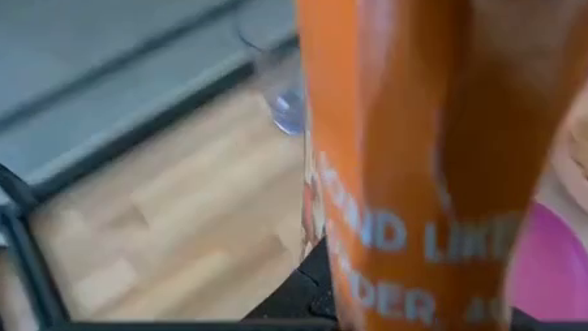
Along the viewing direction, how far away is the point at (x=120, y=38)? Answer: 1.80 metres
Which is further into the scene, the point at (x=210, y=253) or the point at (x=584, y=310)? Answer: the point at (x=210, y=253)
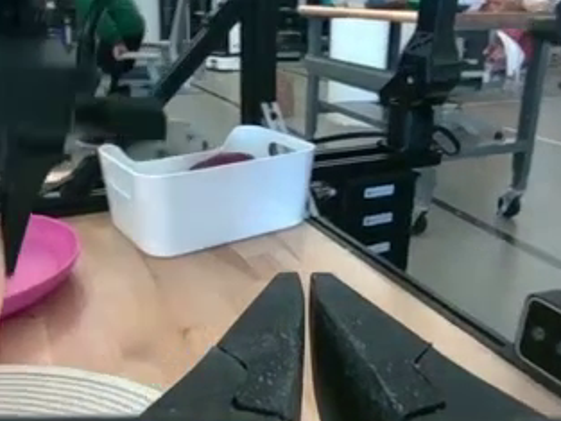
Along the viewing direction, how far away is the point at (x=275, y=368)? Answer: 0.07 metres
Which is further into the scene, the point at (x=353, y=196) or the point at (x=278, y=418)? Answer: the point at (x=353, y=196)
